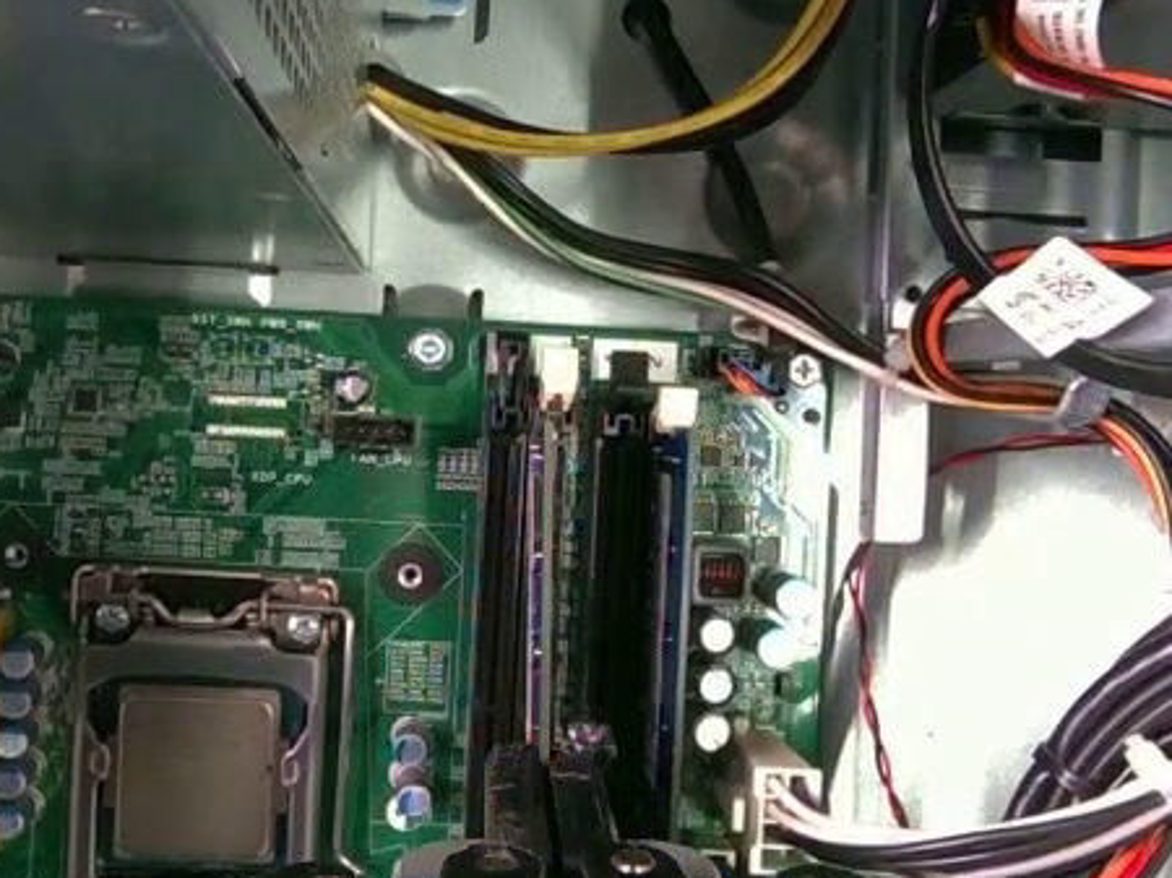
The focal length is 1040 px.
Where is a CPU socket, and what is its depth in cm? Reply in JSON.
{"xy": [214, 670], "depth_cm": 19.2}
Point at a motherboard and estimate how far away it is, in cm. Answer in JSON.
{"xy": [76, 616], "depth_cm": 19.4}
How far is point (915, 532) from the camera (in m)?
0.206
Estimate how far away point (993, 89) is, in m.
0.191
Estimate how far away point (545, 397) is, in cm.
19.1
